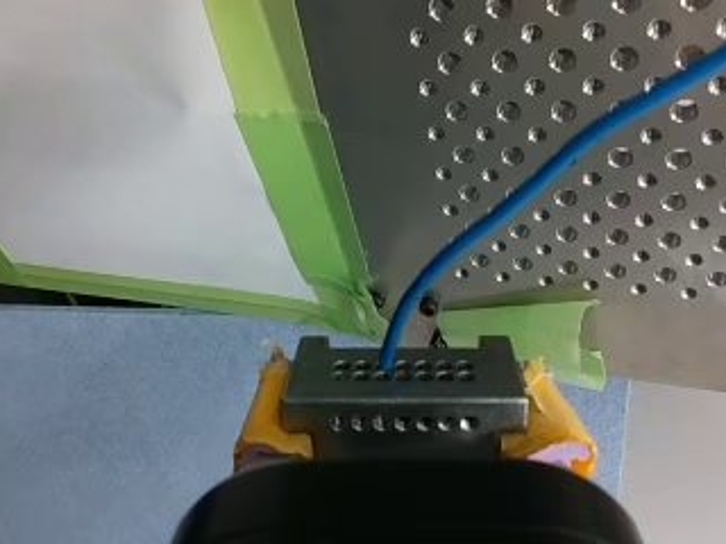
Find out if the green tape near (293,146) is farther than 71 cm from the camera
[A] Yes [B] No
B
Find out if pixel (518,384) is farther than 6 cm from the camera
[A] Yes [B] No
A
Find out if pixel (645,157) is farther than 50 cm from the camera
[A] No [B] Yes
A
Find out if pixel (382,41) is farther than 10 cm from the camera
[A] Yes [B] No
A
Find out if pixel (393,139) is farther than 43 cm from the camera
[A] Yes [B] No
B
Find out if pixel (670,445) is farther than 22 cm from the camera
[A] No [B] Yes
B
